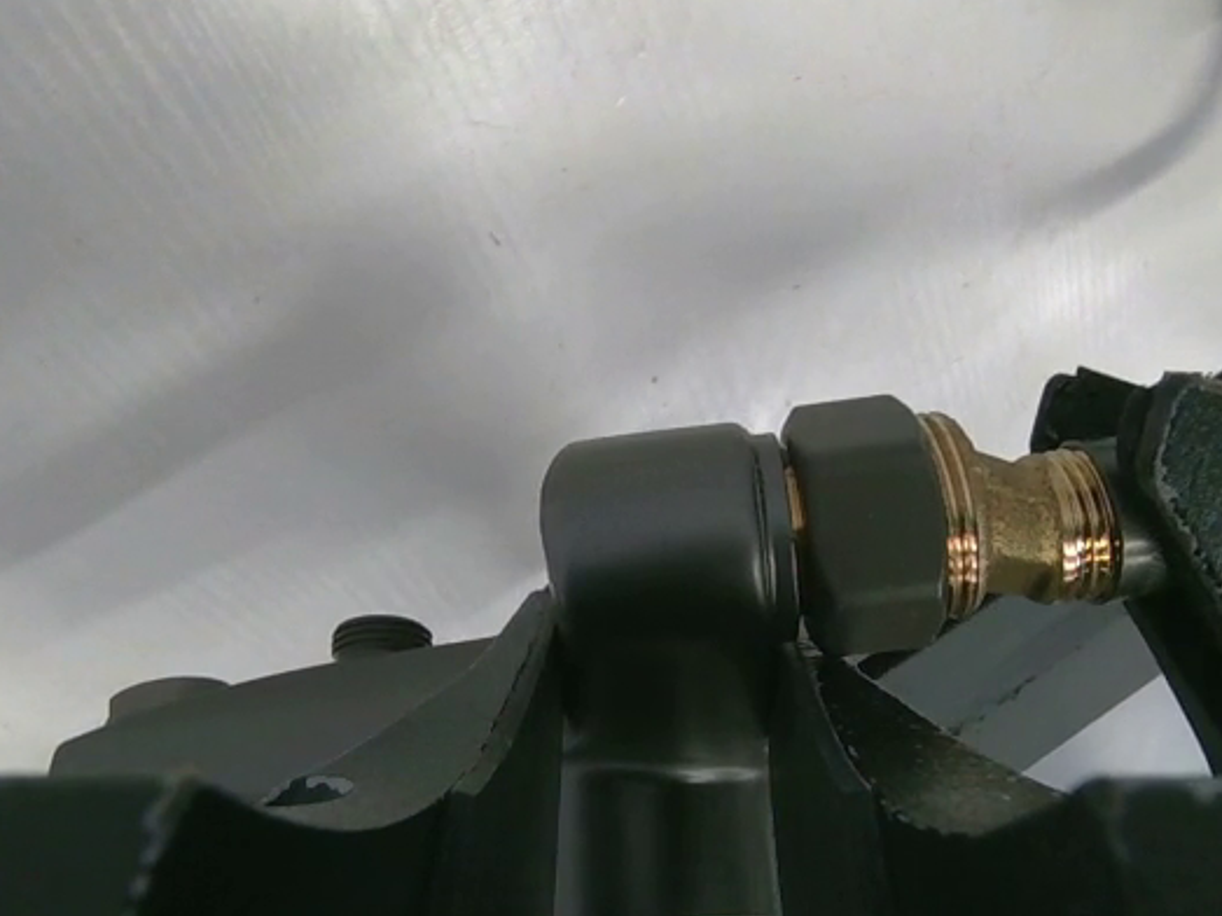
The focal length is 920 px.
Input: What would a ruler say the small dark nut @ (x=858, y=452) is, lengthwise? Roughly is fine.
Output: Around 0.03 meters.
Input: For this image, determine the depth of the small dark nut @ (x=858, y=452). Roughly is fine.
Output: Around 0.12 meters.
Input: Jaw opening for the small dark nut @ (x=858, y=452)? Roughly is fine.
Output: Around 0.02 meters.
